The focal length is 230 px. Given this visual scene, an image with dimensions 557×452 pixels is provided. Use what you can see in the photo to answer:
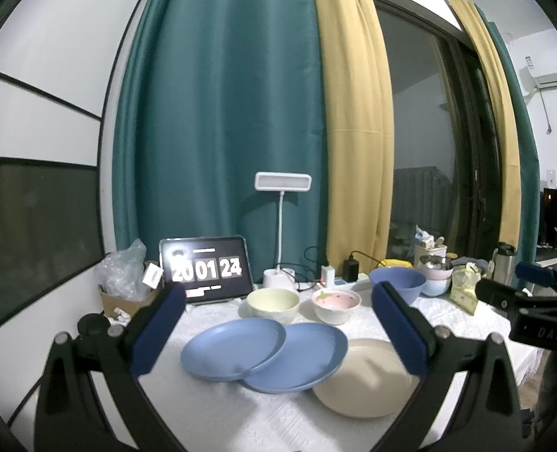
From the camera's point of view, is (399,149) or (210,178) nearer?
(210,178)

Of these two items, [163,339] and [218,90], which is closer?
[163,339]

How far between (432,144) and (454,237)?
62.2 centimetres

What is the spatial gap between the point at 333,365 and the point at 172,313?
0.986ft

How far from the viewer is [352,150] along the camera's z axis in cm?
60.1

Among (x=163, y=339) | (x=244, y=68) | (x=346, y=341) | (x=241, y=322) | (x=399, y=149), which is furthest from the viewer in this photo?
(x=399, y=149)

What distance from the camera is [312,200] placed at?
0.69 meters

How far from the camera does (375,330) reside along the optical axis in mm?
434

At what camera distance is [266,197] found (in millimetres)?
632

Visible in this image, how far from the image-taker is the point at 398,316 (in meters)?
0.08

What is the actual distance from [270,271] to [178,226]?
30.2 cm

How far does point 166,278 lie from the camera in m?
0.51

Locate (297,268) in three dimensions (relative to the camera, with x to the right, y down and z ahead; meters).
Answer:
(0.060, 0.133, 0.700)

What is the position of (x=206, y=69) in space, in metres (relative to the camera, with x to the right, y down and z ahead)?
(-0.217, -0.472, 0.538)

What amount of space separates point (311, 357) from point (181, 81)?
754 millimetres

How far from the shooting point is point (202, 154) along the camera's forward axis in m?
0.60

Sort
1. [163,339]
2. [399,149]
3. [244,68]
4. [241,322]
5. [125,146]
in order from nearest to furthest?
[163,339] < [241,322] < [125,146] < [244,68] < [399,149]

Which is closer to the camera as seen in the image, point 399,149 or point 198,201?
point 198,201

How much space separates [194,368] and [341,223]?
548 mm

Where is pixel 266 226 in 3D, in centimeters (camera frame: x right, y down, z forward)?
(-3.5, 0.0, 65.0)

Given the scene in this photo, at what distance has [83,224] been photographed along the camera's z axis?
379mm

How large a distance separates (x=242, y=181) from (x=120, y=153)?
14.35 inches

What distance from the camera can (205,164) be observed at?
24.07 inches
